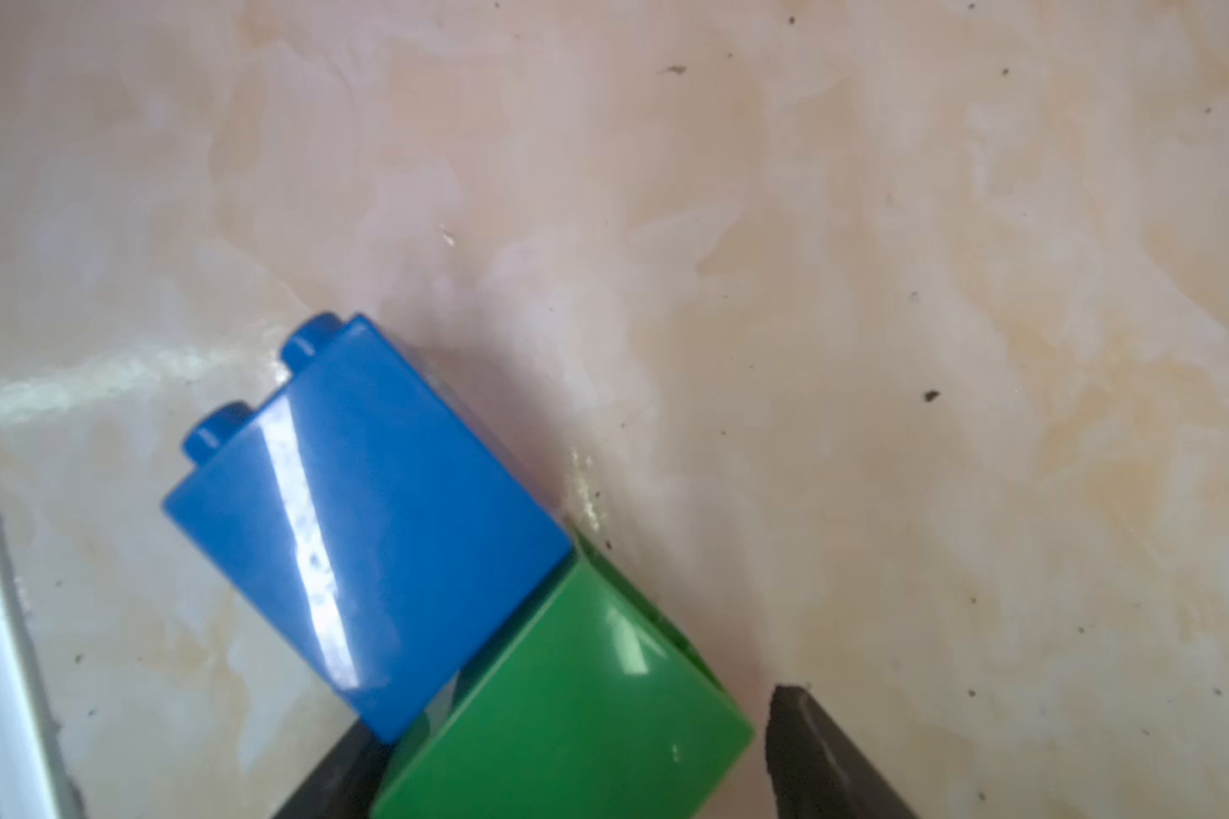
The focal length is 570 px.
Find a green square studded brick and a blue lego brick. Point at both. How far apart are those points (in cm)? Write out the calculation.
Green square studded brick: pixel (539, 802), depth ≈ 6.9 cm
Blue lego brick: pixel (358, 513), depth ≈ 6.8 cm
Difference in the image plane ≈ 4.0 cm
Depth difference = 6.9 - 6.8 = 0.1 cm
Straight-line distance = √(difference in the image plane² + depth difference²) = √(4.0² + 0.1²) = 4.0 cm
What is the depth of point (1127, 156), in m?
0.12
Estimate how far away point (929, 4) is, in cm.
11.6
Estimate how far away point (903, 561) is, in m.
0.11
